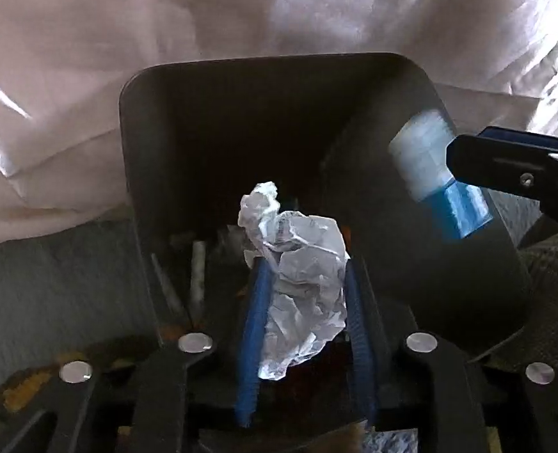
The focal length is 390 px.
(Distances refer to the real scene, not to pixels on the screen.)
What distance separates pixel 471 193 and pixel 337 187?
0.194 meters

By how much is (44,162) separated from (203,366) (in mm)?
185

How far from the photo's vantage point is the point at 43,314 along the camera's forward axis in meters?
0.334

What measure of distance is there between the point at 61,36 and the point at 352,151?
237 mm

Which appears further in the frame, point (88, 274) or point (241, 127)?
point (88, 274)

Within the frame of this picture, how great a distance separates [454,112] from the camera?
279 mm

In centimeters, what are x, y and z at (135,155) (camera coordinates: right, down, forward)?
(-6.7, -3.1, 17.3)

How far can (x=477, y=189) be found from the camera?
15.8 cm

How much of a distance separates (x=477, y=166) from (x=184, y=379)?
115mm

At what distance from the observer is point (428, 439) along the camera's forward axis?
0.057m

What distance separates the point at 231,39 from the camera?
0.590 feet

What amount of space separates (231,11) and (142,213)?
99 mm

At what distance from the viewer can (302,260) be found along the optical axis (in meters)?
0.120

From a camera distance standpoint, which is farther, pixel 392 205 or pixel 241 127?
pixel 392 205

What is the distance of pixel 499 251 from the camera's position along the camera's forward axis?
0.207m

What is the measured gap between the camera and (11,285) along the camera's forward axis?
33.4 centimetres

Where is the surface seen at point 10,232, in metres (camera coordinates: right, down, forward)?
(-0.198, 0.012, 0.243)

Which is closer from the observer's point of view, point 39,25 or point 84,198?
point 39,25

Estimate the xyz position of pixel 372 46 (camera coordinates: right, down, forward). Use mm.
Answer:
(55, -106, 212)

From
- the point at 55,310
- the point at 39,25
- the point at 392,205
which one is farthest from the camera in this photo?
the point at 55,310

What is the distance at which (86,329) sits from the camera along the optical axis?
33.8cm

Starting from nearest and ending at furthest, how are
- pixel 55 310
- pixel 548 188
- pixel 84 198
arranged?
pixel 548 188 < pixel 84 198 < pixel 55 310

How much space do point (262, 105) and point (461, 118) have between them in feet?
0.538
